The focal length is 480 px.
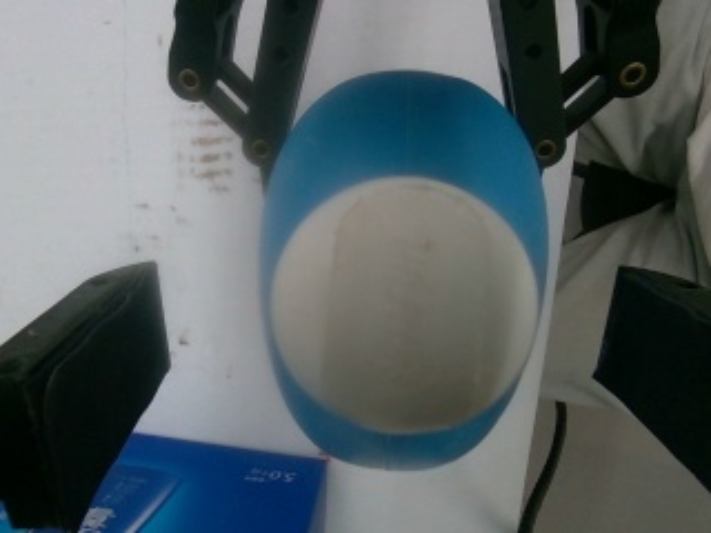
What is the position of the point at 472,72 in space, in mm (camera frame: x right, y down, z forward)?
(73, -122, 305)

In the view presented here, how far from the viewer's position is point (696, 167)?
389 mm

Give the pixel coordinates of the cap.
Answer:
(405, 305)

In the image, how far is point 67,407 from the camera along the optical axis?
2.52 inches

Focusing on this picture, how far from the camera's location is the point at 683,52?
15.46 inches

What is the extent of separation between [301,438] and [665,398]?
31.1 centimetres

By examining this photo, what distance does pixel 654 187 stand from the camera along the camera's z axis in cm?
52.7

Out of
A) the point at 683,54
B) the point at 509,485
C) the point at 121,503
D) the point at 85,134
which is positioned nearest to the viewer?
the point at 121,503

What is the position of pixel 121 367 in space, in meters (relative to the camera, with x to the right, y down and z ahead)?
(-0.039, 0.017, 0.078)

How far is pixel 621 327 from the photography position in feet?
0.300

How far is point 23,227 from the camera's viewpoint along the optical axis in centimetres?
34.7

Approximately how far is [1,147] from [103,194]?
86 mm

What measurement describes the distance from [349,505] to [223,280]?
19.5cm

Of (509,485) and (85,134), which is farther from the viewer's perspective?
(509,485)

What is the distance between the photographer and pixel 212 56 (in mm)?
109

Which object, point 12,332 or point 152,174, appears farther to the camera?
point 12,332

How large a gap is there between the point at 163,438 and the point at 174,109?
0.246m

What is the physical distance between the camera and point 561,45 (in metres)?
0.300
